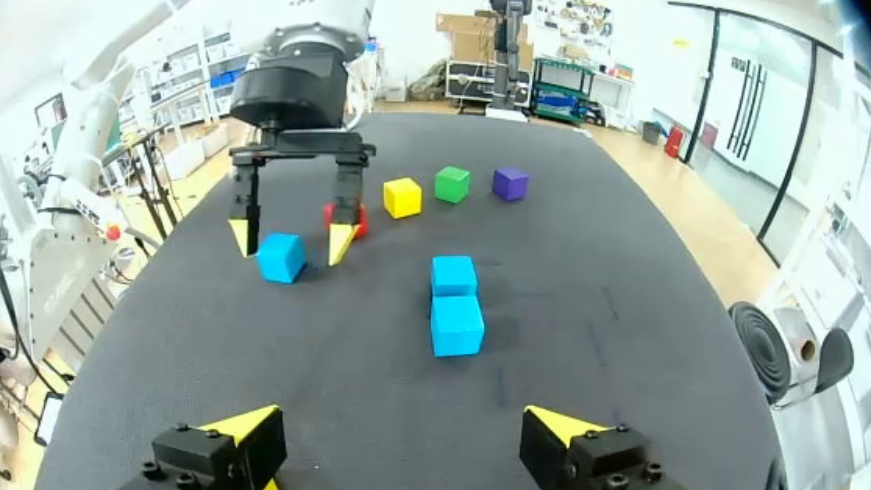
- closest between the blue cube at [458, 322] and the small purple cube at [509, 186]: the blue cube
